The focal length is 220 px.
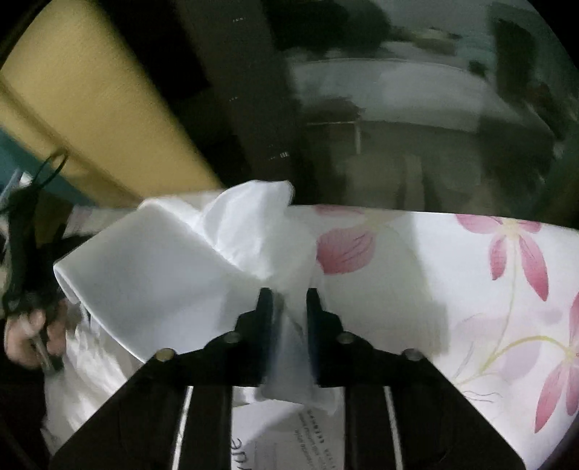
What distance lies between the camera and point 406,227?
0.130m

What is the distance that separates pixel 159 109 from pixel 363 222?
15.6 centimetres

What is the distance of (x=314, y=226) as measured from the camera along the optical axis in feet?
0.490

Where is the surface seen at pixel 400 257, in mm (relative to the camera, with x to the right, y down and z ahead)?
(68, 10, 122)

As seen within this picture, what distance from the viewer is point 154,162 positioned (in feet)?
0.486

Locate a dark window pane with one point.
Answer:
(397, 108)

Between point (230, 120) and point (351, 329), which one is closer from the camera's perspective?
point (351, 329)

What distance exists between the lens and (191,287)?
13.7 cm

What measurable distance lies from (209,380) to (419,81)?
1.196 ft

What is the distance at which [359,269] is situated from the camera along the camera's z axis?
0.412 ft

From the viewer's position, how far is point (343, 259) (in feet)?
0.433

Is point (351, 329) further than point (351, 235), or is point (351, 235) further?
point (351, 235)

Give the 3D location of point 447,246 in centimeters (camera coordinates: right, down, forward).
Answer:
(10.1, 0.4, 11.4)

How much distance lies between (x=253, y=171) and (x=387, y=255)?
148 mm

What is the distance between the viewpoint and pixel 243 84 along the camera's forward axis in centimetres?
15.0

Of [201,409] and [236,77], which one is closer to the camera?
[201,409]

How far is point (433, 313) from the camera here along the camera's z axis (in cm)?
9.9

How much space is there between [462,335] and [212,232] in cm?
16.9

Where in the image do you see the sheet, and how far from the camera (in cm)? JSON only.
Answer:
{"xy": [417, 271], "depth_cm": 11.4}
